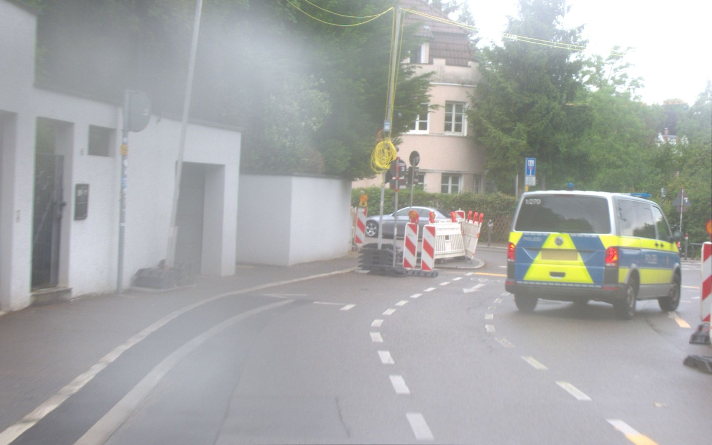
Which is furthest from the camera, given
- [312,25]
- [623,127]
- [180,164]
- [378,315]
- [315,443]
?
[623,127]

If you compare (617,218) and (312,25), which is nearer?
(617,218)

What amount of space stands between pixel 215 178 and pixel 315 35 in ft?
26.1

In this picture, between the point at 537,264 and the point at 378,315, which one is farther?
the point at 537,264

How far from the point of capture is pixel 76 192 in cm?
1671

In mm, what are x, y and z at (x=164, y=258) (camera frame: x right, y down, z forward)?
(-3046, 652, 20469)

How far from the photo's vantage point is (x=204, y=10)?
21.0m

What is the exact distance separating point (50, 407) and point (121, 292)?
9.59 m

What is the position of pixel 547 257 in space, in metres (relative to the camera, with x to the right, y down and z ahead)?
(2.90, 0.59, 19.06)

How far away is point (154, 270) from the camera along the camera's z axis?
19333 millimetres

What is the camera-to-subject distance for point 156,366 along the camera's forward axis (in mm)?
11299

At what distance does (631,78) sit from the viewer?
7504 centimetres

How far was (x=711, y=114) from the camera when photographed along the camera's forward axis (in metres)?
69.9

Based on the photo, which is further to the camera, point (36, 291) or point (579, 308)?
point (579, 308)

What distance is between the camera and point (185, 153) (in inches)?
838

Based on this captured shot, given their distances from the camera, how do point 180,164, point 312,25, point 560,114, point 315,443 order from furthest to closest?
point 560,114
point 312,25
point 180,164
point 315,443

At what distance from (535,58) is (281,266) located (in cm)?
2895

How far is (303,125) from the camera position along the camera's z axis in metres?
28.7

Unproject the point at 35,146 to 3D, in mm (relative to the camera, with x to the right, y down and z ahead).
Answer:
(-3777, -846, 15101)

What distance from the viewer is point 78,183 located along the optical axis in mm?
16713

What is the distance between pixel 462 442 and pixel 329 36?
886 inches

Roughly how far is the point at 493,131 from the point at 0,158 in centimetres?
4183

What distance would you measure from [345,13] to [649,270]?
14.4 meters
